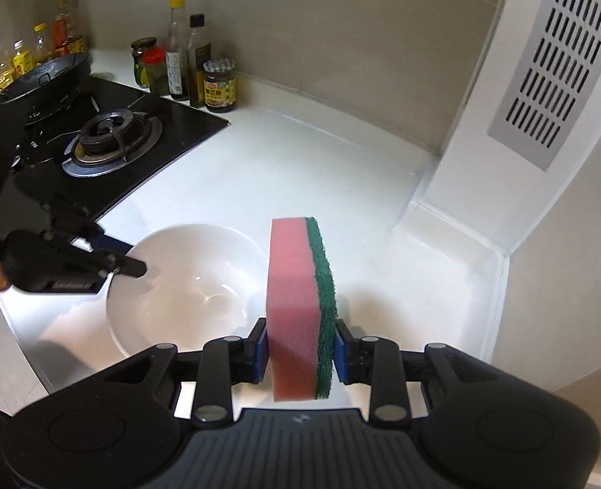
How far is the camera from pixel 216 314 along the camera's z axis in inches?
10.91

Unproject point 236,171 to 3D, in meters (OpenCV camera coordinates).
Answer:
(-0.088, -0.100, 0.405)

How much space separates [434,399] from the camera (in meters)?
0.069

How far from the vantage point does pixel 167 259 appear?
0.889ft

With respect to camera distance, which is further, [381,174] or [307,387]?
[381,174]

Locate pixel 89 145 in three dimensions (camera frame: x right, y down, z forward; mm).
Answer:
(-314, -150, 363)

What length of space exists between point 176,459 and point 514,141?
32.1 centimetres

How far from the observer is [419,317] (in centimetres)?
30.5

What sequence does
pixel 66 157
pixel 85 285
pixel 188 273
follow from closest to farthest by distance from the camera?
pixel 85 285, pixel 188 273, pixel 66 157

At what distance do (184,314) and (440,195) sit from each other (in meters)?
0.306

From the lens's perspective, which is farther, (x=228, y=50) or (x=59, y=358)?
(x=228, y=50)

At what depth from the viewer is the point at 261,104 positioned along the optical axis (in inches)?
20.26

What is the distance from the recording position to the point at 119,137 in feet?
1.249

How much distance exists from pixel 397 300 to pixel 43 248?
1.076 ft

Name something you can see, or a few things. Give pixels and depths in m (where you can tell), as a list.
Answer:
- sponge [300,307]: 0.117 m
- slotted grey vent [553,68]
- dark pan [43,78]
- round gas burner [110,140]: 0.378 m
- yellow label [220,86]: 0.453 m

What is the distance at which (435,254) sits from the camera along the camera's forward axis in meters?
0.364

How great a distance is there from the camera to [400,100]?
0.424m

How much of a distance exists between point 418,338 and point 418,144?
31.2 cm
